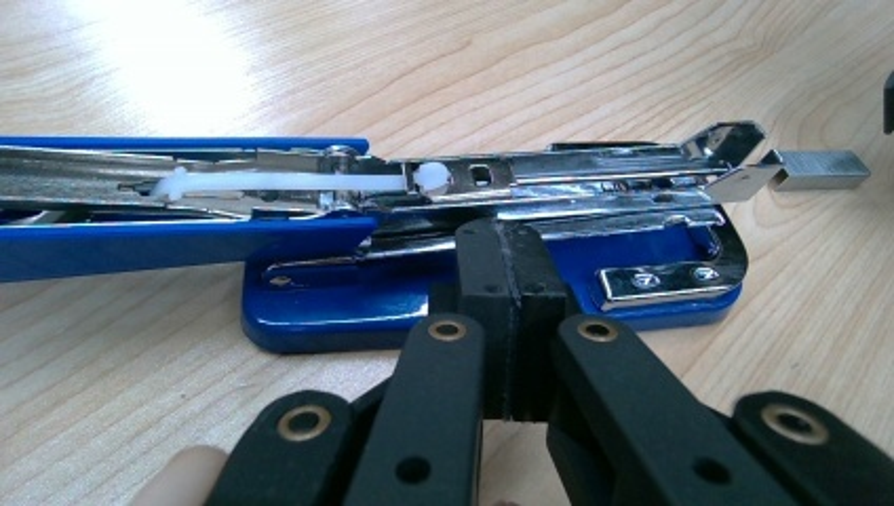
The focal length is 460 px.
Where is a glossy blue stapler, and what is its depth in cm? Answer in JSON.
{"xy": [336, 218], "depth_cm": 9.3}
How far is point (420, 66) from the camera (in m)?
0.178
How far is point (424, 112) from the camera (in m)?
0.163
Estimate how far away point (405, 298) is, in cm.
10.9
